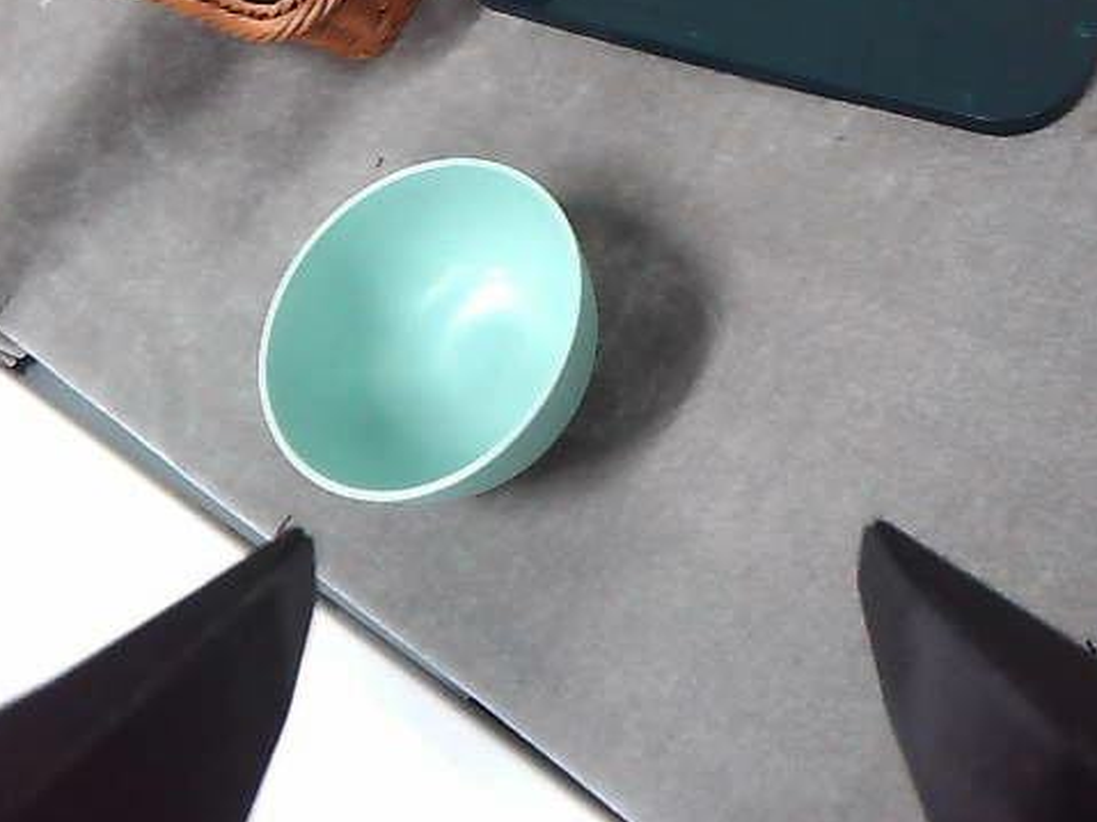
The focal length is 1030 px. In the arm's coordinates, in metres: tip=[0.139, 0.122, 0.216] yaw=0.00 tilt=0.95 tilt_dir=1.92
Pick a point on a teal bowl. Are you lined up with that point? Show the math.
Teal bowl: pixel (433, 323)
Spot straight below the gripper: (894, 737)
Gap right in the picture ≈ -0.148 m
Gap up in the picture ≈ 0.149 m
Picture right, in the arm's axes = (cos(yaw), sin(yaw)) = (cos(0.00), sin(0.00)) = (1.000, 0.000)
Picture up, in the arm's axes = (-sin(yaw), cos(yaw)) = (0.000, 1.000)
Move = gap right * picture right + gap up * picture up = -0.148 * (1.000, 0.000) + 0.149 * (0.000, 1.000) = (-0.148, 0.149) m
New position = tip + move = (0.139, 0.122) + (-0.148, 0.149) = (-0.009, 0.271) m
Distance to move = sqrt((-0.148)^2 + 0.149^2) = 0.210 m
Lined up (within 0.02 m)? 0.210 >= 0.02, so no
